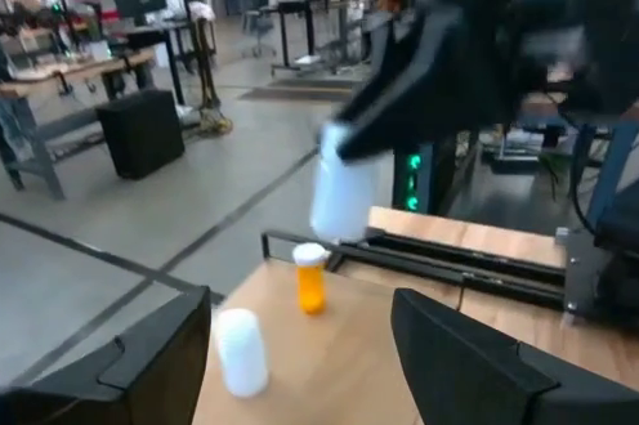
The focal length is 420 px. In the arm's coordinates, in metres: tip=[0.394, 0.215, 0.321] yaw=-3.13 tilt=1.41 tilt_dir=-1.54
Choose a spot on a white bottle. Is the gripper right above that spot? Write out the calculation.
White bottle: pixel (241, 350)
Spot straight below the gripper: below the picture
Error right in the picture ≈ -0.049 m
Error up in the picture ≈ 0.128 m
Picture right, in the arm's axes = (cos(yaw), sin(yaw)) = (cos(-3.13), sin(-3.13)) = (-1.000, -0.012)
Picture up, in the arm's axes = (-sin(yaw), cos(yaw)) = (0.012, -1.000)
Move = error right × picture right + error up × picture up = -0.049 × (-1.000, -0.012) + 0.128 × (0.012, -1.000) = (0.051, -0.127) m
Target = tip + move = (0.394, 0.215) + (0.051, -0.127) = (0.445, 0.088) m
Length of the move = √(0.051² + (-0.127)²) = 0.137 m
Lined up (within 0.02 m)? 0.137 ≥ 0.02, so no
